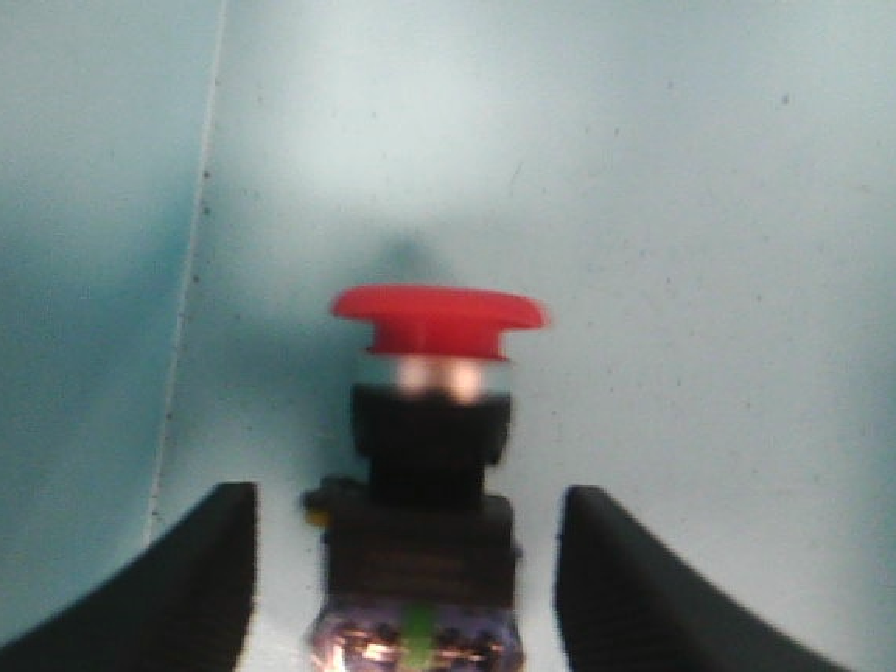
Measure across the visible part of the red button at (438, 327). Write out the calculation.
Physical size ≈ 1.2 cm
Opposite edges: (437, 354), (440, 286)
Apparent size = √((440 − 437)² + (354 − 286)²) = 68 px
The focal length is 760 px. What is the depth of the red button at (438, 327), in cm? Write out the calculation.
Depth = focal length × physical size / apparent size = 760 × 1.2 / 68 = 13.4 cm
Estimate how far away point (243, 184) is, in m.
0.174
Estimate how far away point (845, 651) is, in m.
0.180
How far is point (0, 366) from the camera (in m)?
0.110
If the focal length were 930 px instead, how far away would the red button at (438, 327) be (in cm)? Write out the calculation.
Depth = focal length × physical size / apparent size = 930 × 1.2 / 68 = 16.4 cm
